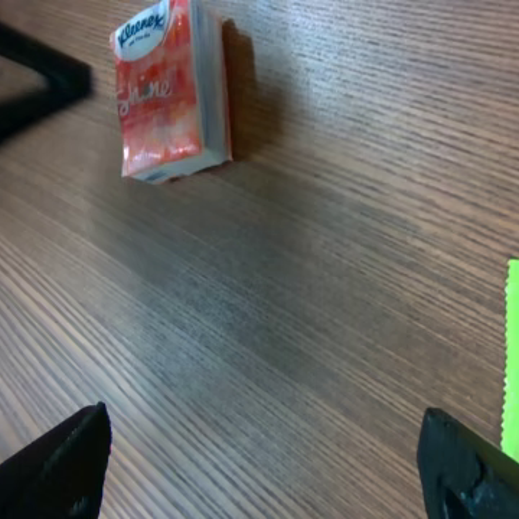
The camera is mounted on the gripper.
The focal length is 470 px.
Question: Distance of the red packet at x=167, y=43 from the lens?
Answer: 19.9 centimeters

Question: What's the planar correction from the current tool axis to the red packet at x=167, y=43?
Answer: 4.2 centimeters to the left, 7.2 centimeters up

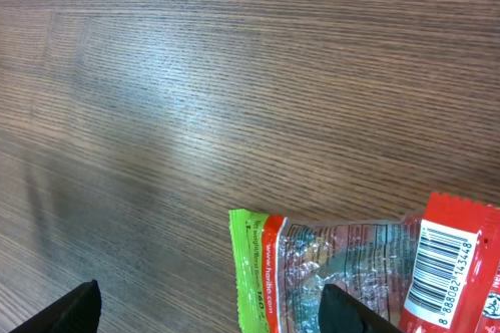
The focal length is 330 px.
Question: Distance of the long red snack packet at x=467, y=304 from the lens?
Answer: 10.4 centimeters

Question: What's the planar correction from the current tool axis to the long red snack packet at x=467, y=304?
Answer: 8.4 centimeters to the right, 0.9 centimeters down

